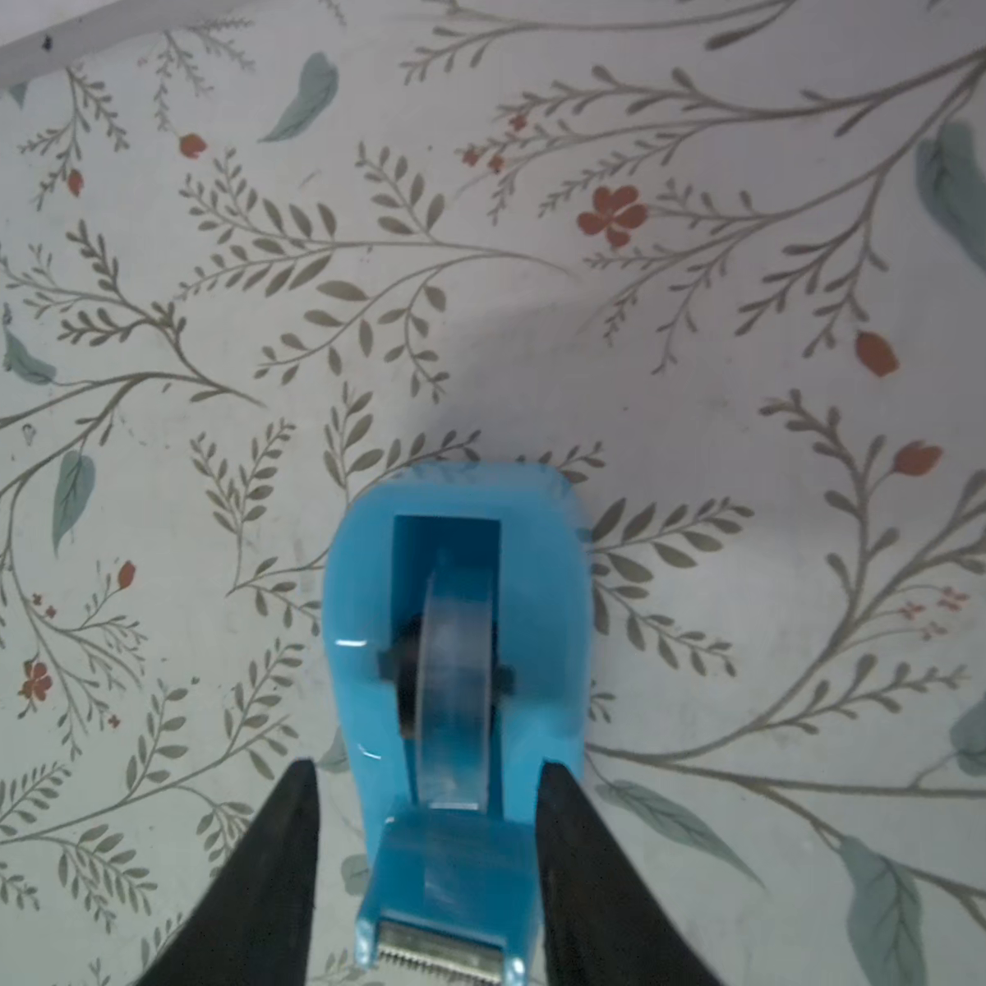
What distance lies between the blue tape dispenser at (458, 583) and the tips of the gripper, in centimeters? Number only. 3.5
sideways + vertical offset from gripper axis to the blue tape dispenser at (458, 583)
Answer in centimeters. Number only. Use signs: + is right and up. 0.5, 2.3
